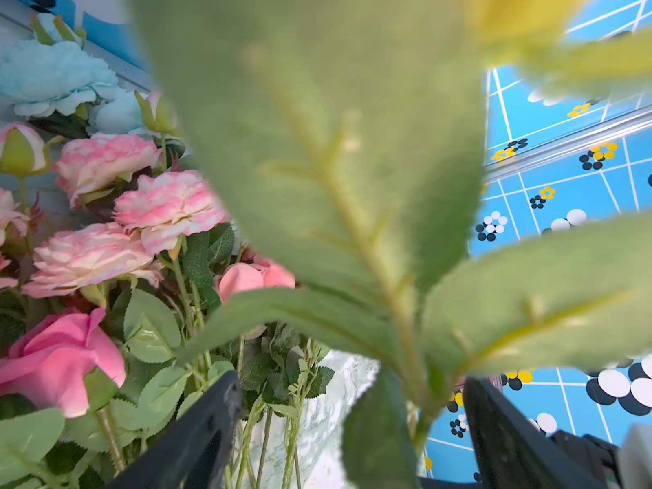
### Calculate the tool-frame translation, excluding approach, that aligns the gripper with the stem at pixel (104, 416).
15.6cm to the left and 9.1cm down.

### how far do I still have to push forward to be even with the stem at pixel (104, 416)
4.4cm.

